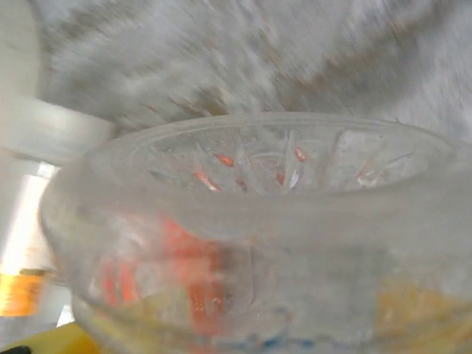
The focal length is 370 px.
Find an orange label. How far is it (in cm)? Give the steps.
Pixel: (14, 294)
Edges: (12, 316), (14, 274)
Apparent span = √((14 − 12)² + (316 − 274)²) = 42 px
Real span ≈ 2.5 cm
Distance from the camera = focal length × real span / apparent span = 370 × 2.5 / 42 = 22.0 cm
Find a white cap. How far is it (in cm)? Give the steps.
Pixel: (53, 134)
Edges: (52, 162), (68, 109)
Apparent span = √((68 − 52)² + (162 − 109)²) = 55 px
Real span ≈ 3.4 cm
Distance from the camera = focal length × real span / apparent span = 370 × 3.4 / 55 = 22.9 cm
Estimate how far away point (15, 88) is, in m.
0.265
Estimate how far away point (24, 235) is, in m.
0.216
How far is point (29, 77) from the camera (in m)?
0.273
